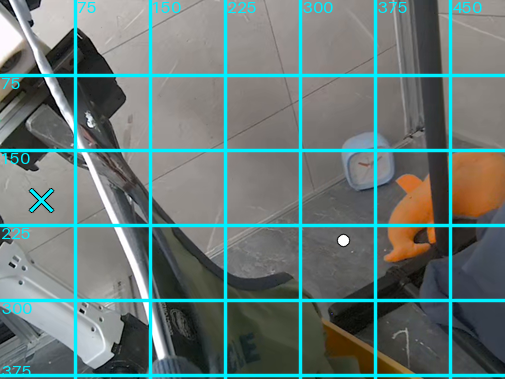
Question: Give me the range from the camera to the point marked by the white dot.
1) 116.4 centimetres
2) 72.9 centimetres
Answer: 2

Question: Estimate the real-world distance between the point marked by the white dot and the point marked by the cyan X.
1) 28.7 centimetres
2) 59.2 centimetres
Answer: 2

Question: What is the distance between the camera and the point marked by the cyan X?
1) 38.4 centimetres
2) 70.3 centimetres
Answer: 2

